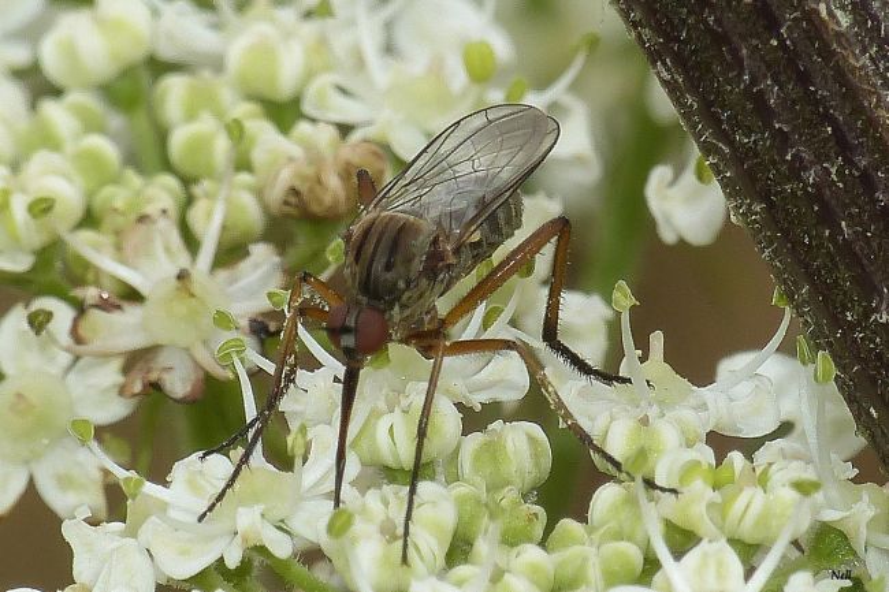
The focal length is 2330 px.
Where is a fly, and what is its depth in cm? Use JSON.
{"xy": [428, 264], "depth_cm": 5.2}
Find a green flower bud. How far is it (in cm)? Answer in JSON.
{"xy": [402, 434], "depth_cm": 4.9}
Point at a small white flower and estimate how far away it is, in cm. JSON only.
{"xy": [171, 304], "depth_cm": 5.5}
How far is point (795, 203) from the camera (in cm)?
4.3
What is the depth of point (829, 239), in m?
0.043
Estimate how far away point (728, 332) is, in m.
0.080
